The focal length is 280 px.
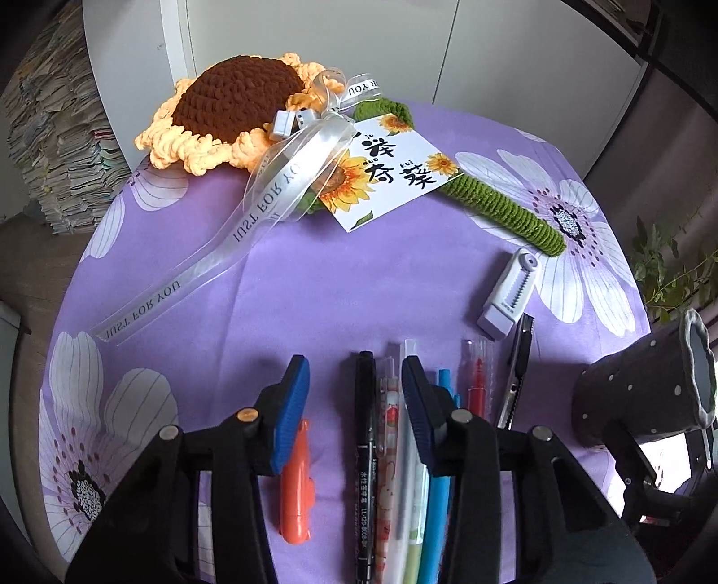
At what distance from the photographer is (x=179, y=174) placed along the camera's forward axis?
0.20 meters

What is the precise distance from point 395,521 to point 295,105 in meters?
0.28

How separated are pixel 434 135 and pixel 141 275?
12.21 inches

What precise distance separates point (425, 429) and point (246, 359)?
0.333 ft

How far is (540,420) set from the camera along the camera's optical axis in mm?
130

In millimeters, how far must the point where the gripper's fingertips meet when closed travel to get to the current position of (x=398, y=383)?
22

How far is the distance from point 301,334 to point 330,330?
0.02 m

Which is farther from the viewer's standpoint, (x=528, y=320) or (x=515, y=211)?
(x=515, y=211)

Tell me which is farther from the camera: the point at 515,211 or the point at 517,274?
the point at 515,211

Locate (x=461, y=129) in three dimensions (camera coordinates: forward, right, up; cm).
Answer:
(28.3, 12.7, 20.5)

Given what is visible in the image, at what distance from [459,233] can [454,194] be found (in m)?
0.03

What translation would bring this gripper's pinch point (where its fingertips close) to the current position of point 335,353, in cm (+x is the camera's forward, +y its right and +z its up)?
(1.2, -1.3, 0.3)

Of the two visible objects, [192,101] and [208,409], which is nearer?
[208,409]

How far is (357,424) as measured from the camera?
0.392ft

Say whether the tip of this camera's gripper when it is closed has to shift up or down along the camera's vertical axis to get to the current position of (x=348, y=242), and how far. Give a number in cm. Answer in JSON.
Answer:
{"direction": "up", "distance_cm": 6.8}

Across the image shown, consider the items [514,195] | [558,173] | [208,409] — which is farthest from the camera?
[558,173]

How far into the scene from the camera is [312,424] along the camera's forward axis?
0.12 meters

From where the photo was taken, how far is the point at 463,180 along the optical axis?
187 millimetres

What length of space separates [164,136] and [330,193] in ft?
0.53

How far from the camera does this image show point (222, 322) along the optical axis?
0.471 ft

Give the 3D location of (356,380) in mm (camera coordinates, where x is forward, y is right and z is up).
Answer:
(130, -2, -43)

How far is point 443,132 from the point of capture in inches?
10.68

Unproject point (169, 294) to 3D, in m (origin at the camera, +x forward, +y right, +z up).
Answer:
(0.148, -0.124, -0.001)

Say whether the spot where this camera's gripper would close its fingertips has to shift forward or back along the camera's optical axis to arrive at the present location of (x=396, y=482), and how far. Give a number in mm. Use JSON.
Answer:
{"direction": "back", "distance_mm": 23}

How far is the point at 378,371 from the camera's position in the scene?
13.6cm

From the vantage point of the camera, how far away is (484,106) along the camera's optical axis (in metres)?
0.47

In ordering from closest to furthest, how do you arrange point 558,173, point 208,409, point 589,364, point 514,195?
1. point 208,409
2. point 589,364
3. point 514,195
4. point 558,173
